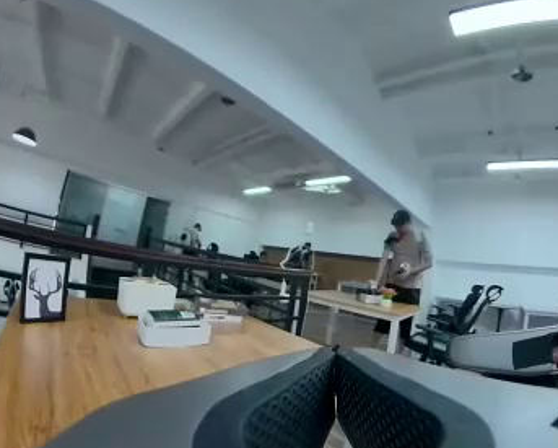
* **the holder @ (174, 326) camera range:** 29in
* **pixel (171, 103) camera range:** 185in
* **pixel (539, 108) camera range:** 80in
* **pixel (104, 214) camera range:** 227in
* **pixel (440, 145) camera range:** 147in
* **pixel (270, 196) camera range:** 288in
